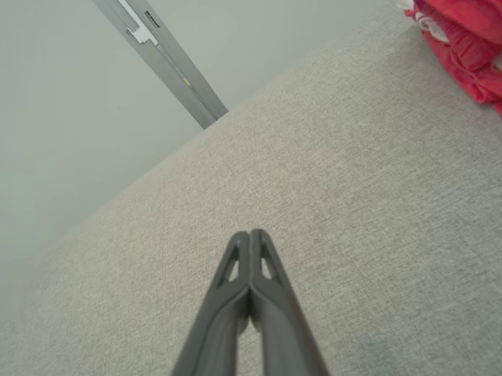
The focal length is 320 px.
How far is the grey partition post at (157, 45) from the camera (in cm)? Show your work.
Real span ≈ 7.6 cm
Endpoints: (142, 59), (171, 34)
Span in the image = √((171 − 142)² + (59 − 34)²) = 38 px
Depth = focal length × real span / span in the image = 320 × 7.6 / 38 = 64.0 cm
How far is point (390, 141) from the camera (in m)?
0.207
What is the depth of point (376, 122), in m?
0.225
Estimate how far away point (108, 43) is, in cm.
61.9
